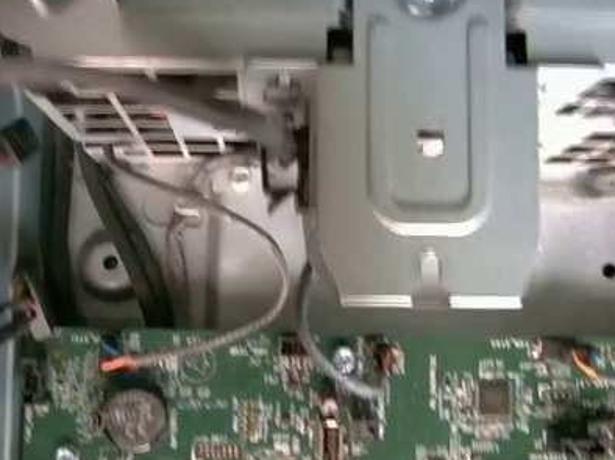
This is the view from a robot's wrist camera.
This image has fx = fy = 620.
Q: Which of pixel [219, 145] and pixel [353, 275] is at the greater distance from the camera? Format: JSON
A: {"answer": "pixel [219, 145]"}
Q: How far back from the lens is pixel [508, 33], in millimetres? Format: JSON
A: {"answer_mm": 148}
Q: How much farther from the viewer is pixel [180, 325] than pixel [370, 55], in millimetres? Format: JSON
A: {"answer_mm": 83}
